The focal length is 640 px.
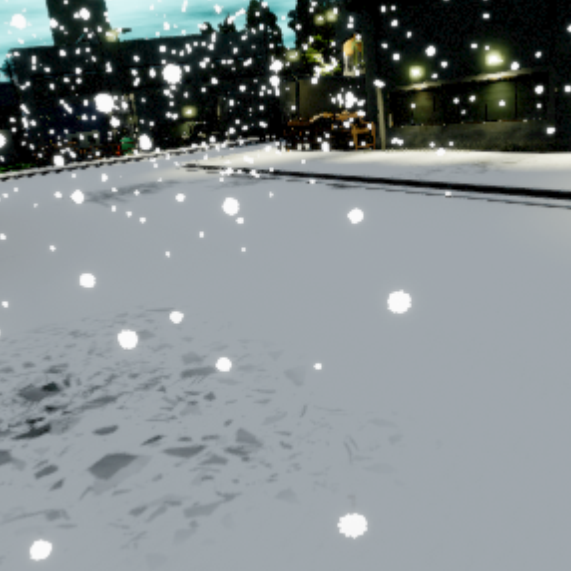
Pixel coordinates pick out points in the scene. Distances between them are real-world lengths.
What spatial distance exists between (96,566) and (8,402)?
133 inches

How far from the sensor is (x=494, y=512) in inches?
155

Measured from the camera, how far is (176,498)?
4.56m

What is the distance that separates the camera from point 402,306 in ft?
14.8

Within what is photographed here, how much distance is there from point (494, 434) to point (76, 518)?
3196mm

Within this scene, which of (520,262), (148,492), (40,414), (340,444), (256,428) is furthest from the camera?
(520,262)

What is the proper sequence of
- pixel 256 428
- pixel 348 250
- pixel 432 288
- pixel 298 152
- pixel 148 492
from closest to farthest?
pixel 148 492 → pixel 256 428 → pixel 432 288 → pixel 348 250 → pixel 298 152

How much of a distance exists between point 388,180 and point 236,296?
1077 cm

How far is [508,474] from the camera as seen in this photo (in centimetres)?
433

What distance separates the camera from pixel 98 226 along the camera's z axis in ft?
62.0

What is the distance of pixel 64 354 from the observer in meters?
8.06

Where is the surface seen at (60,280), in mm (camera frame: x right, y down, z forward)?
(-4319, -45, 12399)

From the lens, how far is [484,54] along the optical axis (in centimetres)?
2361

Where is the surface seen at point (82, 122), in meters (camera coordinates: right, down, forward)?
(-19.15, -15.08, 62.35)

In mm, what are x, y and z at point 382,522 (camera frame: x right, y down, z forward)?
(625, 1535, 3988)

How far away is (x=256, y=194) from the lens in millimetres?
21616

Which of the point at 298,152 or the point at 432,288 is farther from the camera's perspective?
the point at 298,152

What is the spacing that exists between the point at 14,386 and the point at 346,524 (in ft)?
15.8

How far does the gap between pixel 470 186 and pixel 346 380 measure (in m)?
11.2

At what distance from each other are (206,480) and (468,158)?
1911 centimetres

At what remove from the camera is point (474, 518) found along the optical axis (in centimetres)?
391

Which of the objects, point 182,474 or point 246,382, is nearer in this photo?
point 182,474
